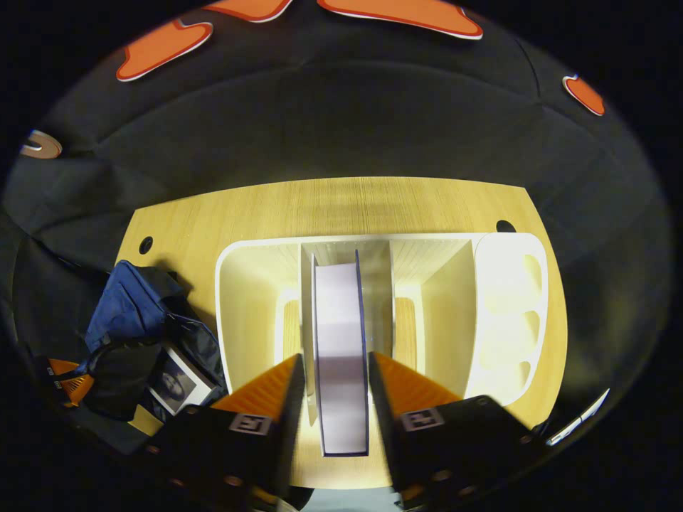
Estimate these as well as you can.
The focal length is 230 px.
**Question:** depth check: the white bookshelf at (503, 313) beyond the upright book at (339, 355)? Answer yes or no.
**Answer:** yes

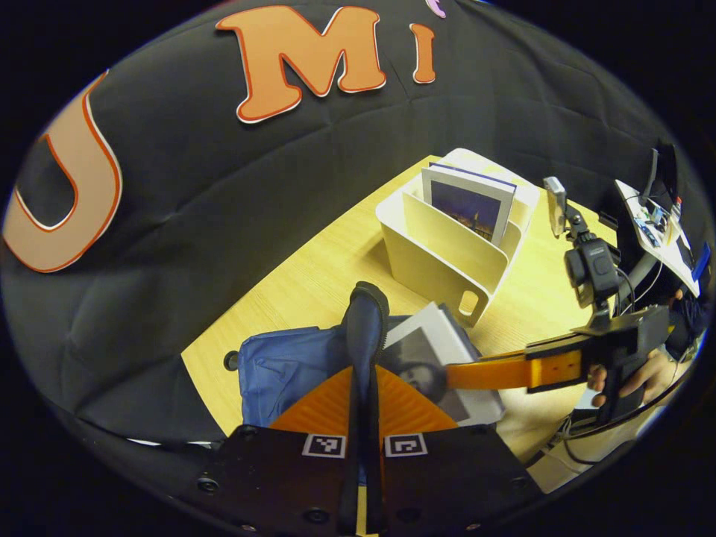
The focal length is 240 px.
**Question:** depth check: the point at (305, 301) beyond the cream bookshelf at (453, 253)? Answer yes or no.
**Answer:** yes

